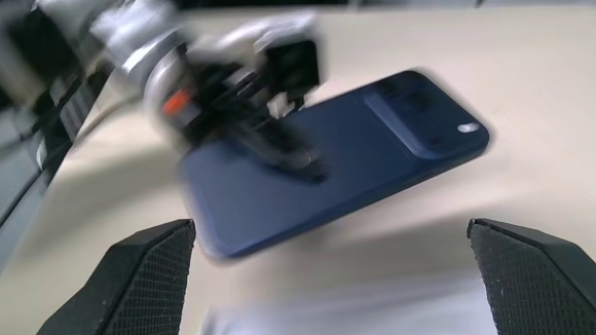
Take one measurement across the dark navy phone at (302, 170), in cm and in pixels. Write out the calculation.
True size ≈ 15.1 cm
Opposite edges: (193, 211), (466, 111)
Size in the image = √((466 - 193)² + (211 - 111)²) = 291 px
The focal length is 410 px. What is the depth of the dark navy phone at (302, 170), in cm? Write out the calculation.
Depth = focal length × true size / size in the image = 410 × 15.1 / 291 = 21.3 cm
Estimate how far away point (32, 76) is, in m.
0.278
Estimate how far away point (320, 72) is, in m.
0.272
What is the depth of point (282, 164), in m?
0.203
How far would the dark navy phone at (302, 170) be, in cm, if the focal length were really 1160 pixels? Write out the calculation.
Depth = focal length × true size / size in the image = 1160 × 15.1 / 291 = 60.2 cm
